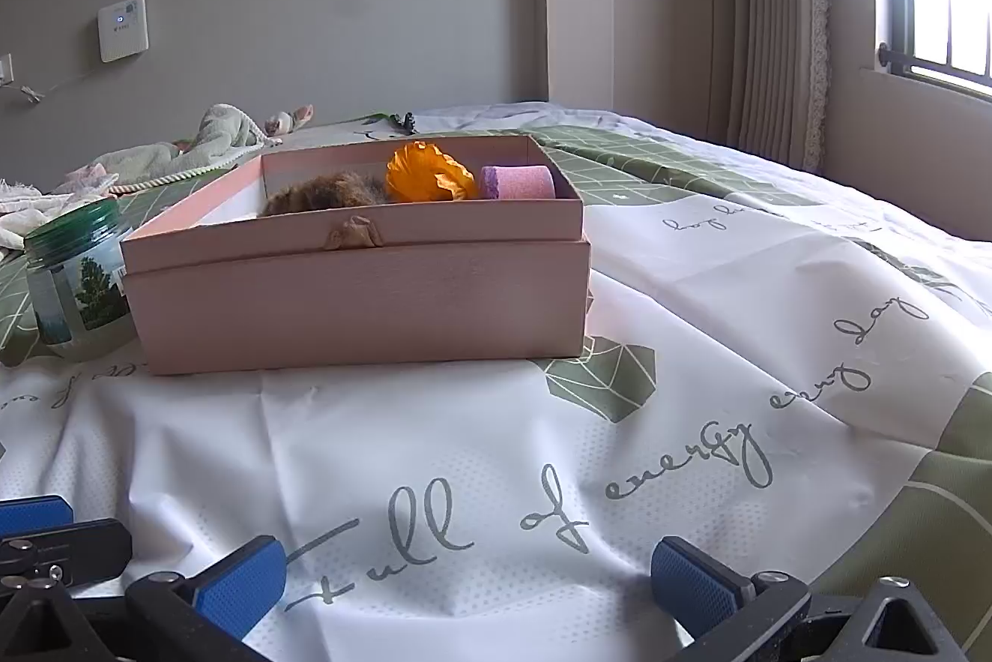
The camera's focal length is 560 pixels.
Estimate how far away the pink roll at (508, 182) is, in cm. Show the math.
Physical size ~ 3.2 cm
Opposite edges: (479, 183), (554, 182)
Apparent size = sqrt((554 - 479)**2 + (183 - 182)**2) = 75 px
Depth = focal length * physical size / apparent size = 560 * 3.2 / 75 = 23.9 cm
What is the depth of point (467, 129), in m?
0.82
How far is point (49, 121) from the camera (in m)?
1.02
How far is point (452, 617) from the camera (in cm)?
13.1
